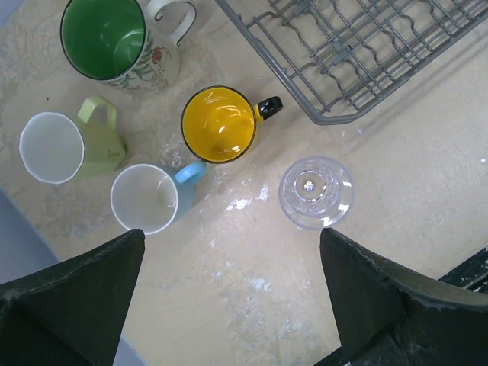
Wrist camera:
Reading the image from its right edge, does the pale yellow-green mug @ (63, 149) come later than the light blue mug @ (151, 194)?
Yes
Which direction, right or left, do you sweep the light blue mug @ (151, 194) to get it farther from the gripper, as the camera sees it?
Left
